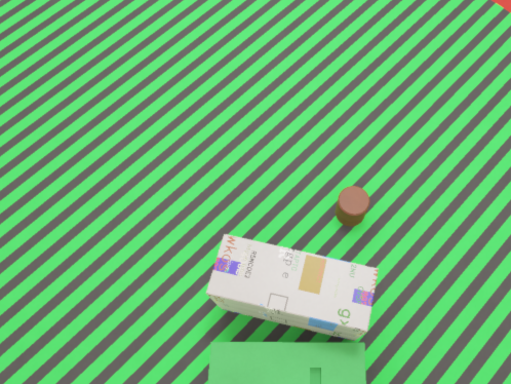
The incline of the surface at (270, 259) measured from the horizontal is 0°.
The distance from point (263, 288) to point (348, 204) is 12 centimeters.
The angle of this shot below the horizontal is 66°.
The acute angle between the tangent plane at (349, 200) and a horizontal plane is 0°.
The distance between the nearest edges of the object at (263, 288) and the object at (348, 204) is 6 centimeters.
